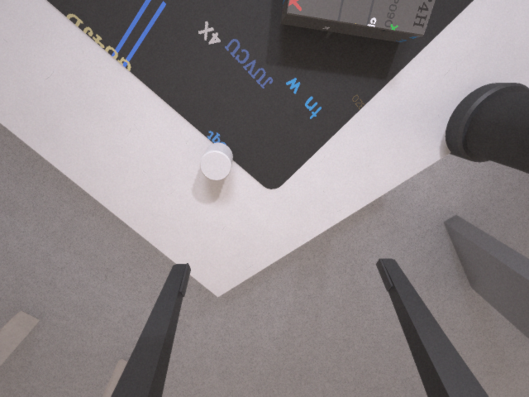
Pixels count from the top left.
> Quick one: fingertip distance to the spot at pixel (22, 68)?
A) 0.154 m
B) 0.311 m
B
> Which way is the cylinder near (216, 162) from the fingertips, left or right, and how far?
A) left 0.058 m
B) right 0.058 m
A
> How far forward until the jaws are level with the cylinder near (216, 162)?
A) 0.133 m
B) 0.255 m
A
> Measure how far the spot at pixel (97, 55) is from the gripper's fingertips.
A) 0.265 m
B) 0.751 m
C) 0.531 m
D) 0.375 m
A
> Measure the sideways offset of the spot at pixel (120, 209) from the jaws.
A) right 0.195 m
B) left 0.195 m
B
